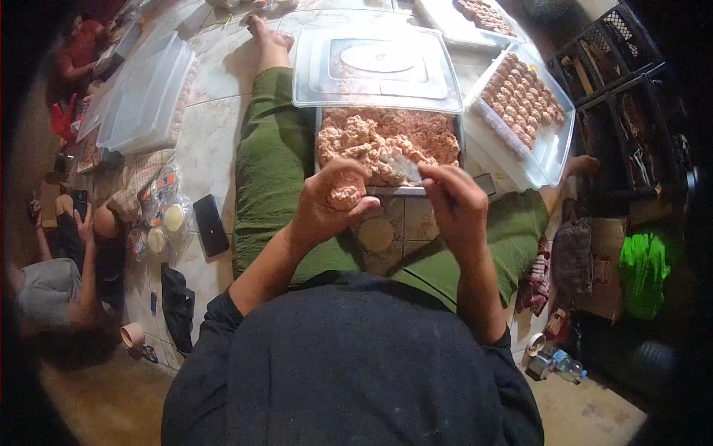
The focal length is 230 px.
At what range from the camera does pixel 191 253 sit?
523 mm

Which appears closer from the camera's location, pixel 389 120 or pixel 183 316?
pixel 389 120

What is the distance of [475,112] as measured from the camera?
1.329ft

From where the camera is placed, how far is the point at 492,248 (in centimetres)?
41.8

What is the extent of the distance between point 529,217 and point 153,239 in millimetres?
1004

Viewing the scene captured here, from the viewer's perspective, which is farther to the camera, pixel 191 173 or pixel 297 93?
pixel 191 173

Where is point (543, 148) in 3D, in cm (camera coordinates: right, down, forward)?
(50.9, -20.4, 42.1)

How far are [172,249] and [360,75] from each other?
67.1 cm

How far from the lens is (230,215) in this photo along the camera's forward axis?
1.718 feet

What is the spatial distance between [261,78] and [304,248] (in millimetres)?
456

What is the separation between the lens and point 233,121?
20.60 inches

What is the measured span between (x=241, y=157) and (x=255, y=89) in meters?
0.207

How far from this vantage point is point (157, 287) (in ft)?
1.641

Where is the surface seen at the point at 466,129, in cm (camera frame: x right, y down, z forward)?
(28.0, -23.5, 47.6)

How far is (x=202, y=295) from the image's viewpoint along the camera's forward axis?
1.721 feet

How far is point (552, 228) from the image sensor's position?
1.776 feet

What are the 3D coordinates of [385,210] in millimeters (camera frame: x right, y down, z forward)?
(77, -33, 524)

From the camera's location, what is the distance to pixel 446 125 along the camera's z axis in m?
0.430

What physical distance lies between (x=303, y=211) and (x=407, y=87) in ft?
1.139

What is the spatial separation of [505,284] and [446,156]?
0.301 m
